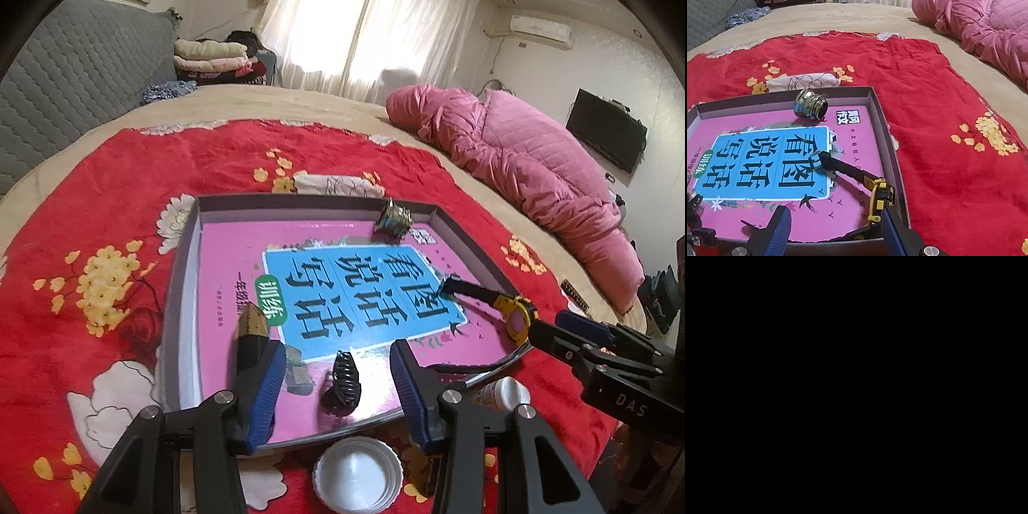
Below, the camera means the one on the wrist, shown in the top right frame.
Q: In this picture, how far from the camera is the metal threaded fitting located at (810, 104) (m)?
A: 0.263m
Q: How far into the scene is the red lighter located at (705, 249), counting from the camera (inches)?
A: 5.0in
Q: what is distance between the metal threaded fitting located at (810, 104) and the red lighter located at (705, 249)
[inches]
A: 8.0in
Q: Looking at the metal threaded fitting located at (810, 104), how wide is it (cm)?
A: 4.4cm
